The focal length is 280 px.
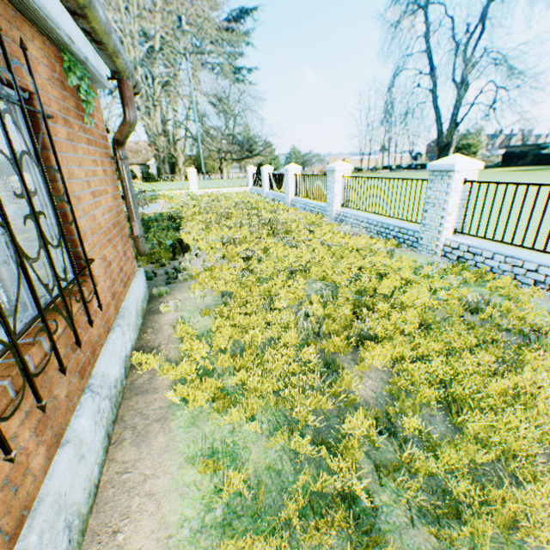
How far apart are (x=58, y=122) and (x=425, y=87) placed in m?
75.0

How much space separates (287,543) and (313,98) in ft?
259

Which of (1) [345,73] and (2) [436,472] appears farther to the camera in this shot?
(1) [345,73]

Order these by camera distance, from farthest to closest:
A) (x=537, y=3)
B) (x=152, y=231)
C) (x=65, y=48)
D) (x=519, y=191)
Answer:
(x=537, y=3)
(x=519, y=191)
(x=152, y=231)
(x=65, y=48)

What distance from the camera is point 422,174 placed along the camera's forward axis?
174 feet

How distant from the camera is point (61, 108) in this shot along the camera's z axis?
301 centimetres

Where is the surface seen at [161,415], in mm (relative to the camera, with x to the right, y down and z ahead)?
(-1202, 1494, 2924)

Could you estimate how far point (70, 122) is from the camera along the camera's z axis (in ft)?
10.5

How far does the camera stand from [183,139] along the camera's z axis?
71.4 meters

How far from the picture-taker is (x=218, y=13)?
58125mm

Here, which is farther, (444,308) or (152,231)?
(152,231)

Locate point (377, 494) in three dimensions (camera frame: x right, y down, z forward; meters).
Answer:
(0.81, 1.72, 2.16)

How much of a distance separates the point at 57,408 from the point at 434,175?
27.1 feet

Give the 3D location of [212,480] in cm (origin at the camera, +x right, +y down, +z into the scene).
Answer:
(-52, 172, 229)

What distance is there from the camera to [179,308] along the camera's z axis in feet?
17.0

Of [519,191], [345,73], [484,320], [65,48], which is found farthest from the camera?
[345,73]

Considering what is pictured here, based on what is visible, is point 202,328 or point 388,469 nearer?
point 388,469

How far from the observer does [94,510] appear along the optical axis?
212 centimetres

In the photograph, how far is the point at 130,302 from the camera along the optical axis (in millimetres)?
4184

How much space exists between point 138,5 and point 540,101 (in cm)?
7893

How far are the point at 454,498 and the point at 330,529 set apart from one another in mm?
983

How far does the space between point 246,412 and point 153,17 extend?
81.4 m

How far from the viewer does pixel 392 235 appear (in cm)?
881
